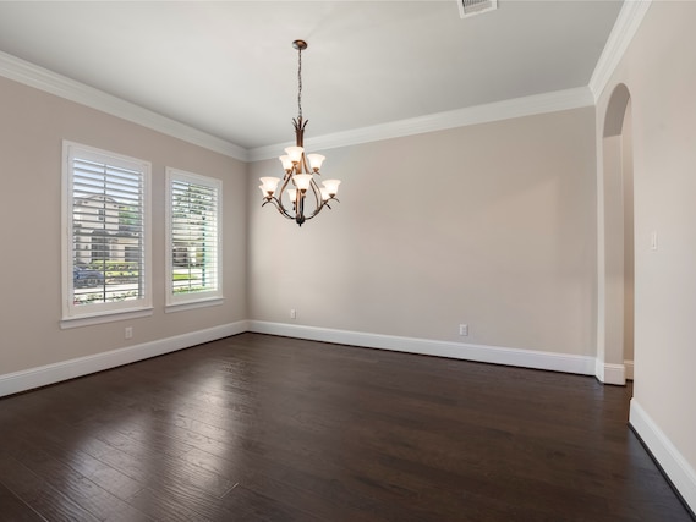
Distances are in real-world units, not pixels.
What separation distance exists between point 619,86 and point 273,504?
12.3 ft

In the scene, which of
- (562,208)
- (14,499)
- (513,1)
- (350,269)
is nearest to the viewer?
(14,499)

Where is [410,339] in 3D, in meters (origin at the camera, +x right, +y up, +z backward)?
(0.80, -0.99, -4.07)

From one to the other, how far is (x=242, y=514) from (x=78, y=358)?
2.84 metres

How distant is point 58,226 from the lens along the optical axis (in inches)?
122

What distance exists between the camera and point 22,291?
9.50ft

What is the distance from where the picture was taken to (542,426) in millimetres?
2294

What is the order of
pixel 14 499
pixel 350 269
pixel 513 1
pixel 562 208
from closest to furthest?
1. pixel 14 499
2. pixel 513 1
3. pixel 562 208
4. pixel 350 269

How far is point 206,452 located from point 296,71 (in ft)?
10.2

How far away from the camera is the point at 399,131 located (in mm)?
4117

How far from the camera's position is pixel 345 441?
2.12 meters

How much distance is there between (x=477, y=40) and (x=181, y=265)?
13.5 feet

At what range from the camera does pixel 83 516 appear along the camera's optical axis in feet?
4.98

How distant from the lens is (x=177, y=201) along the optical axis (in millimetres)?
4245

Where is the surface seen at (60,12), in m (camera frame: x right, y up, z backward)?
(-2.01, 1.74, -2.26)

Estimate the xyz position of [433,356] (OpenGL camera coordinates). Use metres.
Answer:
(1.05, -1.17, -3.93)

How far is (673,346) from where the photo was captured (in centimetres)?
173

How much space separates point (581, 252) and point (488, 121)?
174 cm

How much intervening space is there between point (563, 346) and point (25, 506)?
424 centimetres

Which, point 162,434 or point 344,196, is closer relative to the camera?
point 162,434

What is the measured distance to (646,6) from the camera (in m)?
2.00

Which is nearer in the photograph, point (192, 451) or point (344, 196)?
point (192, 451)
